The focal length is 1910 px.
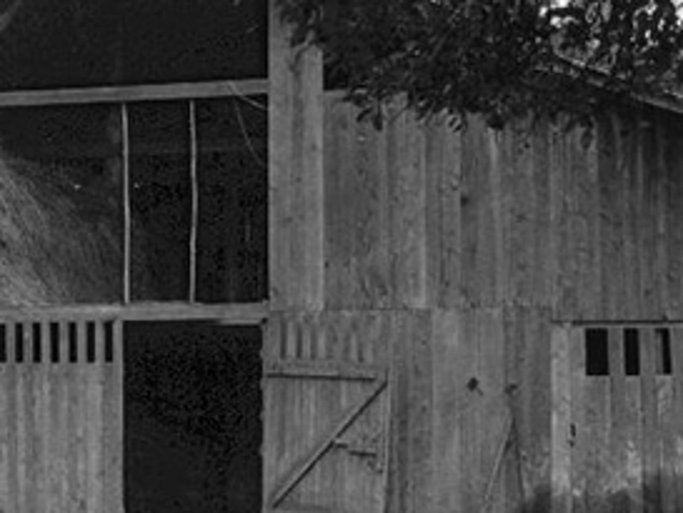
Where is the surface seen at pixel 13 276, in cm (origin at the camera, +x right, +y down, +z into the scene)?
(-370, 23, 2134)

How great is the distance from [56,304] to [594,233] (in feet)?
20.1

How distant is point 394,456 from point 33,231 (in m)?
5.12

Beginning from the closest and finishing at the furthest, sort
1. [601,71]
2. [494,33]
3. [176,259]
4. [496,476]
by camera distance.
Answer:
[494,33] → [601,71] → [496,476] → [176,259]

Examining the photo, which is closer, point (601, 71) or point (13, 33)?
point (601, 71)

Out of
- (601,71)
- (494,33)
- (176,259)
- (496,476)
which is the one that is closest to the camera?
(494,33)

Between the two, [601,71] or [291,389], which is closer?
[601,71]

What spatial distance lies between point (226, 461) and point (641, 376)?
8613mm

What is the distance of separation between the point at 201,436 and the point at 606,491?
8498 millimetres

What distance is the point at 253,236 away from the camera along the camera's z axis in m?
24.3

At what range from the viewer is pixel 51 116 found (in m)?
21.7

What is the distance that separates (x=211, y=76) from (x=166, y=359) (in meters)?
5.89

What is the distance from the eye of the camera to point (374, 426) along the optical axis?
64.7ft

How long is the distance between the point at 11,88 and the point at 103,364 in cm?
328

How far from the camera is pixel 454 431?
19679mm

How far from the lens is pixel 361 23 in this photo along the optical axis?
34.9 ft

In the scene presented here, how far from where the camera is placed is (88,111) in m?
21.6

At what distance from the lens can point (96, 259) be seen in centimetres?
2243

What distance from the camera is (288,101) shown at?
65.8 feet

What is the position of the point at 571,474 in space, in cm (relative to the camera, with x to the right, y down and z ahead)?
(230, 218, 1924)

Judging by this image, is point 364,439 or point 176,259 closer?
point 364,439

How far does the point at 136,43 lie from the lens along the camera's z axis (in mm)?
21049

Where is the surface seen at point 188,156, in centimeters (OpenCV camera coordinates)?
(-185, -121, 2297)
